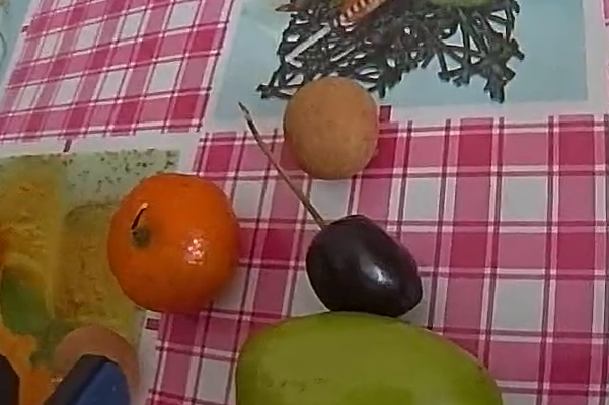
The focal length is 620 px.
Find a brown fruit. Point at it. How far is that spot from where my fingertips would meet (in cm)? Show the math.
Where the fingertips would meet: at (381, 350), depth ≈ 12.9 cm
Brown fruit: at (333, 120), depth ≈ 15.4 cm
Ahead = object depth - fingertip depth = 15.4 - 12.9 = 2.5 cm
Right of the fingertips ≈ -1.2 cm
Down from the fingertips ≈ -5.1 cm
Total distance = √(ahead² + right² + down²) = √(2.5² + (-1.2)² + (-5.1)²) = 5.8 cm
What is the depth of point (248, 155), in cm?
18.5
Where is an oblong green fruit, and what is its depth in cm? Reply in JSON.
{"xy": [345, 395], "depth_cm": 11.3}
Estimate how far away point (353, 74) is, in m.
0.183
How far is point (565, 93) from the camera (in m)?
0.158
